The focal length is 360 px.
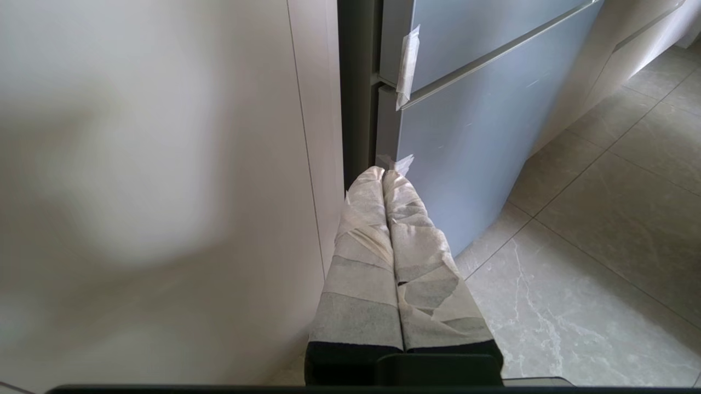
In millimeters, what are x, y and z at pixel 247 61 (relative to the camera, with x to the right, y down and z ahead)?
(-108, -145, 376)

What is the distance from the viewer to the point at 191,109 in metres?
0.368

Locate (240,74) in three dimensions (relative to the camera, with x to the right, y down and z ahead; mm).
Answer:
(-116, -133, 380)

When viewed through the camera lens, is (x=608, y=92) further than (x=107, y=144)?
Yes

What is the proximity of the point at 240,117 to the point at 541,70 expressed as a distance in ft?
2.044

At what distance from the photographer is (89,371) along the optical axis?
1.635 feet

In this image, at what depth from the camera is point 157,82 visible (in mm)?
329

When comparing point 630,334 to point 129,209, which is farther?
point 630,334

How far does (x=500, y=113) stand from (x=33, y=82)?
0.697 m

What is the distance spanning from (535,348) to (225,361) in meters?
0.868

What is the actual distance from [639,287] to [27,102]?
5.101 feet

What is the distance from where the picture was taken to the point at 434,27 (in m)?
0.418

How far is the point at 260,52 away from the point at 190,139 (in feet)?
0.394

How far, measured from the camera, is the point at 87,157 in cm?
32.9

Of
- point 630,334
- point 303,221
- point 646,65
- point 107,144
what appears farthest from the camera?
point 646,65

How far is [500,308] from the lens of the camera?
1.134m

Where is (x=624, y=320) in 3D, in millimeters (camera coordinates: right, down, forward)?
(851, 377, 1112)

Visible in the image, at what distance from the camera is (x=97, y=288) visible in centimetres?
42.2

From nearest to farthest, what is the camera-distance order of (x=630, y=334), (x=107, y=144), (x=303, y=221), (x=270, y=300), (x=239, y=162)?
1. (x=107, y=144)
2. (x=239, y=162)
3. (x=303, y=221)
4. (x=270, y=300)
5. (x=630, y=334)

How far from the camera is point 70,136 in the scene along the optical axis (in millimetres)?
308

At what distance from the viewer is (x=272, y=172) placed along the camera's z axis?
0.503 metres

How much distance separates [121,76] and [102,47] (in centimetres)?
2.6
